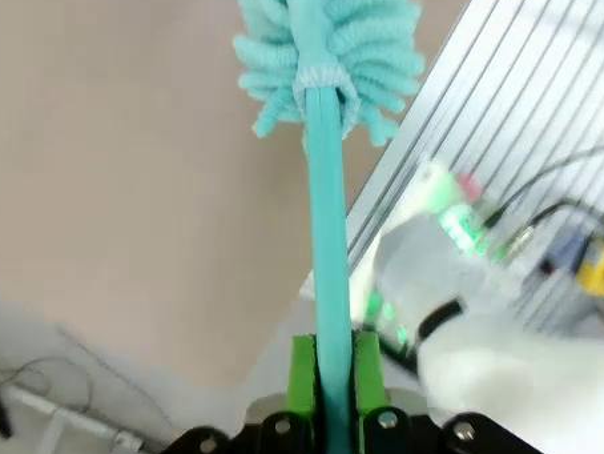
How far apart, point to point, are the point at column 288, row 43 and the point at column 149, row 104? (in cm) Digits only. 30.7
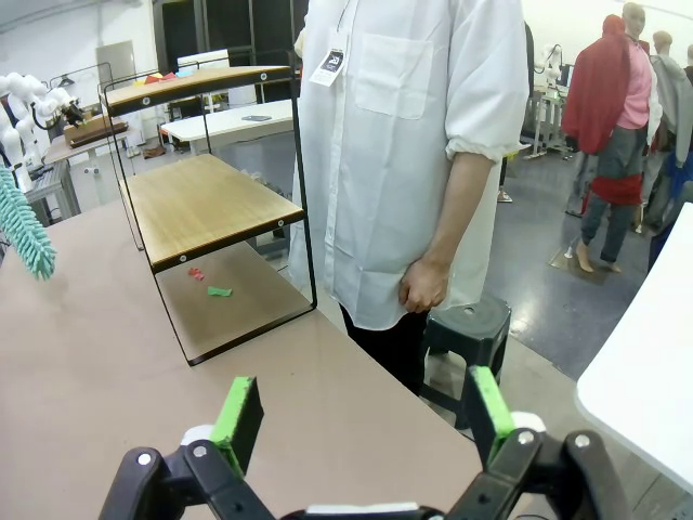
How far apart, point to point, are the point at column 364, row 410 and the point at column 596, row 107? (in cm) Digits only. 199.4
